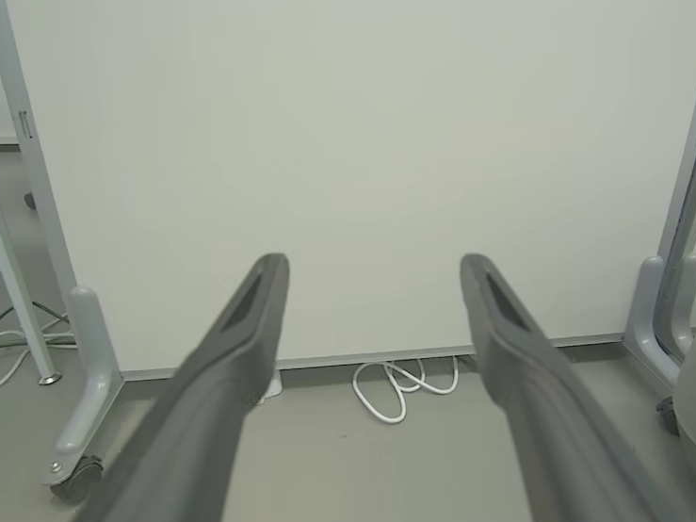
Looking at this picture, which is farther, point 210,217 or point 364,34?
point 210,217

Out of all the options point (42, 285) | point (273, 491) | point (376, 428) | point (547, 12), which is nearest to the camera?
point (547, 12)

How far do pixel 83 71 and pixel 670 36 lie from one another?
31.94 inches

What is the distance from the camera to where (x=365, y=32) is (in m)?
0.59

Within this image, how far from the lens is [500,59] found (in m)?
0.61

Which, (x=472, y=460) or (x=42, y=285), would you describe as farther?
(x=42, y=285)

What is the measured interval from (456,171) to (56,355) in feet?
2.94

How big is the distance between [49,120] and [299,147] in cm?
33.2

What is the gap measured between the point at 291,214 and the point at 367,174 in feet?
0.43

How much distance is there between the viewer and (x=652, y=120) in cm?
65.6

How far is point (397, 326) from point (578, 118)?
0.45m

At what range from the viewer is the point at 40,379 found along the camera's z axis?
3.074ft

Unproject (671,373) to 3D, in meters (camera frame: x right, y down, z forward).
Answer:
(0.570, 0.200, 0.764)

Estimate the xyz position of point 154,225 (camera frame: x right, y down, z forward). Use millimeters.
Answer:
(-283, -53, 707)

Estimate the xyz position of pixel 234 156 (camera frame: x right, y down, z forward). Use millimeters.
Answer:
(-160, -149, 664)

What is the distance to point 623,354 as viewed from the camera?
900mm

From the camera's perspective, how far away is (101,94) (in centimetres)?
62.1

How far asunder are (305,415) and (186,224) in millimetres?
376

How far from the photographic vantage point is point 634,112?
650mm

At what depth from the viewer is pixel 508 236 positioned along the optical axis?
29.03 inches

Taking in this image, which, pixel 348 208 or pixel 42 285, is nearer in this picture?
pixel 348 208

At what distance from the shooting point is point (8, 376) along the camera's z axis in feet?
3.11

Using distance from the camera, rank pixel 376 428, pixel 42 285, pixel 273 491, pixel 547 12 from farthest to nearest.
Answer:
pixel 42 285, pixel 376 428, pixel 273 491, pixel 547 12
